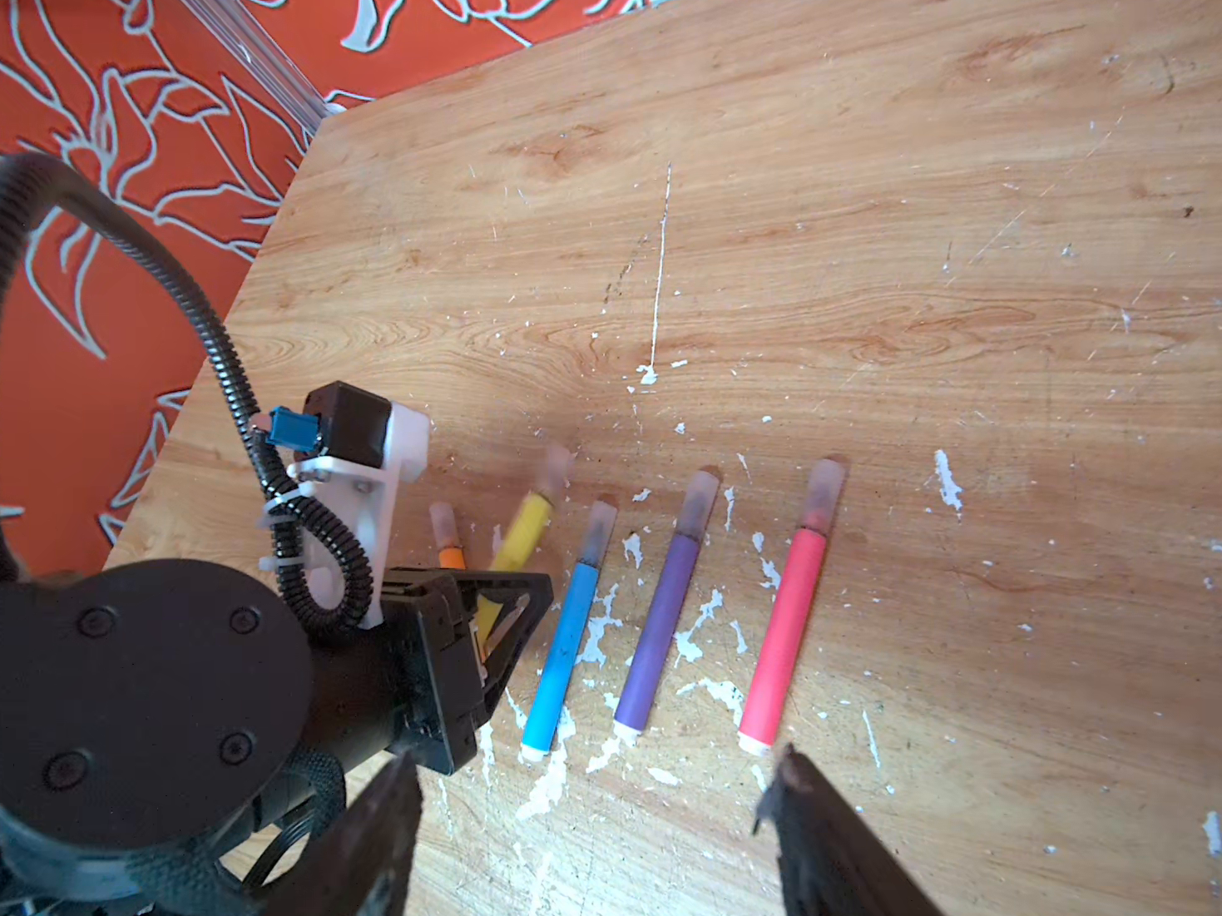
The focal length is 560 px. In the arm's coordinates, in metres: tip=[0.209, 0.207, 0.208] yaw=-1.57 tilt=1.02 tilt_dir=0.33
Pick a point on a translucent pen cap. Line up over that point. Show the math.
Translucent pen cap: at (828, 474)
Spot straight below the gripper: (792, 771)
Offset right in the image ~ 0.039 m
Offset up in the image ~ 0.123 m
Image right, in the arm's axes = (cos(yaw), sin(yaw)) = (cos(-1.57), sin(-1.57)) = (0.001, -1.000)
Image up, in the arm's axes = (-sin(yaw), cos(yaw)) = (1.000, 0.001)
Move = offset right * image right + offset up * image up = 0.039 * (0.001, -1.000) + 0.123 * (1.000, 0.001) = (0.123, -0.039) m
Goal = tip + move = (0.209, 0.207) + (0.123, -0.039) = (0.332, 0.168) m
Distance to move = sqrt(0.123**2 + (-0.039)**2) = 0.129 m
Lined up already (within 0.02 m)? 0.129 >= 0.02, so no
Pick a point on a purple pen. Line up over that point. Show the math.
Purple pen: at (655, 637)
Spot straight below the gripper: (792, 771)
Offset right in the image ~ -0.056 m
Offset up in the image ~ 0.057 m
Image right, in the arm's axes = (cos(yaw), sin(yaw)) = (cos(-1.57), sin(-1.57)) = (0.001, -1.000)
Image up, in the arm's axes = (-sin(yaw), cos(yaw)) = (1.000, 0.001)
Move = offset right * image right + offset up * image up = -0.056 * (0.001, -1.000) + 0.057 * (1.000, 0.001) = (0.057, 0.056) m
Goal = tip + move = (0.209, 0.207) + (0.057, 0.056) = (0.266, 0.263) m
Distance to move = sqrt(0.057**2 + 0.056**2) = 0.080 m
Lined up already (within 0.02 m)? 0.080 >= 0.02, so no
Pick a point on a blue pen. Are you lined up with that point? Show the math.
Blue pen: at (601, 527)
Spot straight below the gripper: (792, 771)
Offset right in the image ~ -0.088 m
Offset up in the image ~ 0.120 m
Image right, in the arm's axes = (cos(yaw), sin(yaw)) = (cos(-1.57), sin(-1.57)) = (0.001, -1.000)
Image up, in the arm's axes = (-sin(yaw), cos(yaw)) = (1.000, 0.001)
Move = offset right * image right + offset up * image up = -0.088 * (0.001, -1.000) + 0.120 * (1.000, 0.001) = (0.120, 0.088) m
Goal = tip + move = (0.209, 0.207) + (0.120, 0.088) = (0.329, 0.295) m
Distance to move = sqrt(0.120**2 + 0.088**2) = 0.149 m
Lined up (within 0.02 m)? 0.149 >= 0.02, so no
